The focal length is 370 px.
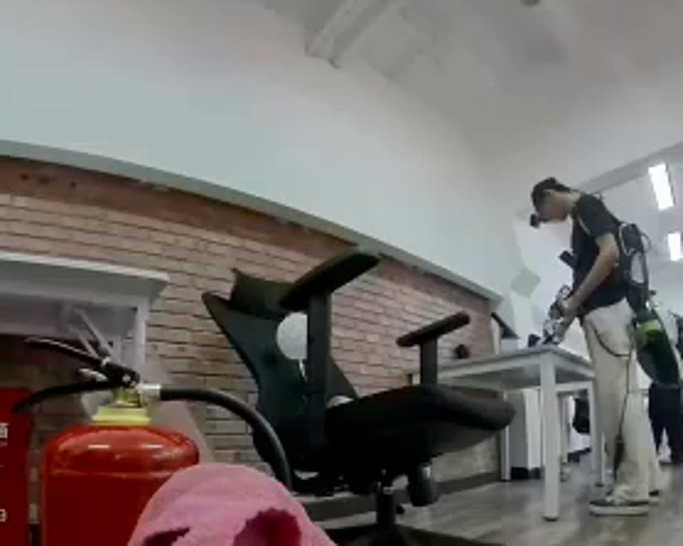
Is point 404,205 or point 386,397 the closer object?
point 386,397

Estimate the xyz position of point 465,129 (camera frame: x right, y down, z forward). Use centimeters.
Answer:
(117.1, -133.9, 365.5)

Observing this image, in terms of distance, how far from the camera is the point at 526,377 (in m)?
2.07

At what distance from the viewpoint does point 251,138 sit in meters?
1.84

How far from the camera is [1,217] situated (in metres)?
1.01

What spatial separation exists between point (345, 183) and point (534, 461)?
2.30 metres

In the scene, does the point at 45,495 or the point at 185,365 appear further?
the point at 185,365

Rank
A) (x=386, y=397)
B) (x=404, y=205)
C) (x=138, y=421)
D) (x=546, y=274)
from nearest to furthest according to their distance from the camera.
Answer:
(x=138, y=421) → (x=386, y=397) → (x=404, y=205) → (x=546, y=274)

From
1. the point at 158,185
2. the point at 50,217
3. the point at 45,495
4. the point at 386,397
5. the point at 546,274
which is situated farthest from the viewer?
the point at 546,274

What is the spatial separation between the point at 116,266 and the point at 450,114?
3.47m

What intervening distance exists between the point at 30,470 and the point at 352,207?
76.19 inches

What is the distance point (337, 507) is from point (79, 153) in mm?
1858

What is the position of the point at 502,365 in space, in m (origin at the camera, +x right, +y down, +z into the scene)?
(0.802, 0.411, 1.834)

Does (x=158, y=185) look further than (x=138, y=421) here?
Yes

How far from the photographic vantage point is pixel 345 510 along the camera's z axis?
1.51m

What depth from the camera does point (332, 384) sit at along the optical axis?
3.871 feet

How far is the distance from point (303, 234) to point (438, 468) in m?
1.55

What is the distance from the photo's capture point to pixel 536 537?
1.14 metres

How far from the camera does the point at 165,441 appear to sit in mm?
217

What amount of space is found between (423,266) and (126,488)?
2.43m

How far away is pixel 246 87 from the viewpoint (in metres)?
1.99

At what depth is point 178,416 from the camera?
0.30 metres

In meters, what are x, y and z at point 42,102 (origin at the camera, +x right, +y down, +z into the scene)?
(-1.101, -0.774, 1.186)
